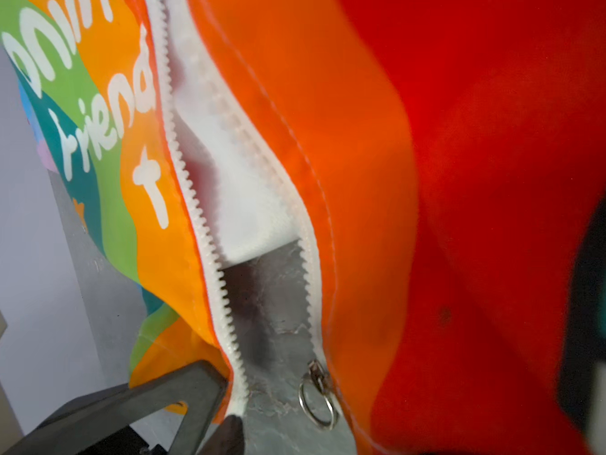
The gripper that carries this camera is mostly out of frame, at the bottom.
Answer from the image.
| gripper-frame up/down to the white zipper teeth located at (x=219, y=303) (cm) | 1.8 up |
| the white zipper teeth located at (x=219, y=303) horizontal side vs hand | left |
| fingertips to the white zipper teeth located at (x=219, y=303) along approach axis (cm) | 3.8 |
